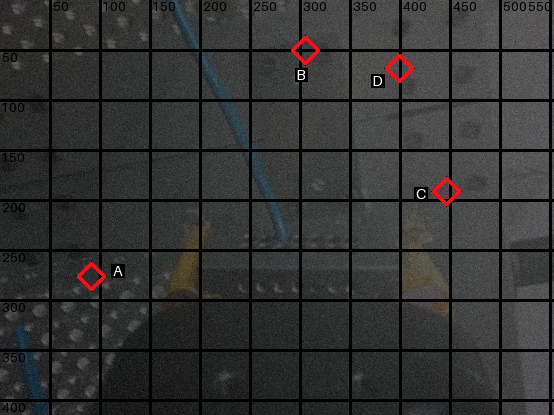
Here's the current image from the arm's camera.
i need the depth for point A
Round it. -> About 34 cm.
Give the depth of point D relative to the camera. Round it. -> About 29 cm.
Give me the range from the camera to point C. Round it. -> About 30 cm.
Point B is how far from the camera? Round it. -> About 29 cm.
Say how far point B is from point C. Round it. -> About 11 cm.
